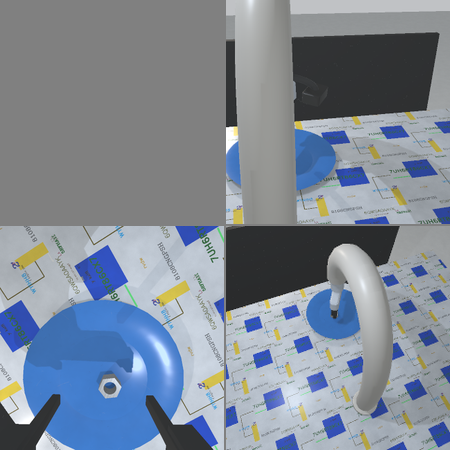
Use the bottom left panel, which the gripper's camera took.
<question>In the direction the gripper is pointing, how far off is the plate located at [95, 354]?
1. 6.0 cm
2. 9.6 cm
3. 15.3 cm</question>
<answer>1</answer>
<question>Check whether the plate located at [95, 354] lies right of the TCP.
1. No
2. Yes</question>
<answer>1</answer>
